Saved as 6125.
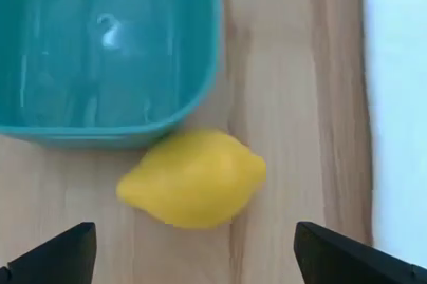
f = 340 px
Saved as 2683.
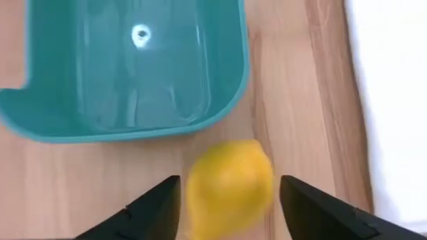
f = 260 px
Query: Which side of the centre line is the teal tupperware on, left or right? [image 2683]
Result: left
